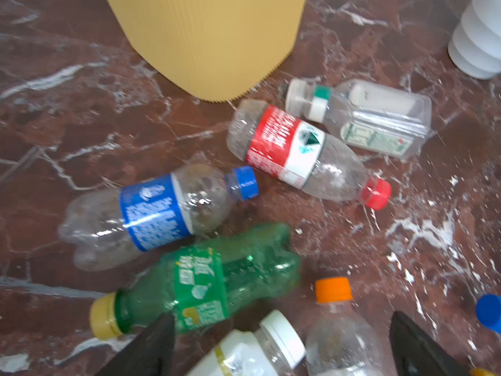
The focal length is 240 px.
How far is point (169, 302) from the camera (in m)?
0.173
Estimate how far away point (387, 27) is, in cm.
41.4
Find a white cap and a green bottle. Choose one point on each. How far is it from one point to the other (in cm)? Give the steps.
White cap: pixel (276, 324), depth ≈ 19.5 cm
Green bottle: pixel (207, 279), depth ≈ 17.8 cm
Offset in the image plane ≈ 6.4 cm
Depth offset = 19.5 - 17.8 = 1.7 cm
Total distance = √(offset in the image plane² + depth offset²) = √(6.4² + 1.7²) = 6.6 cm
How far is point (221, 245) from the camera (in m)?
0.194
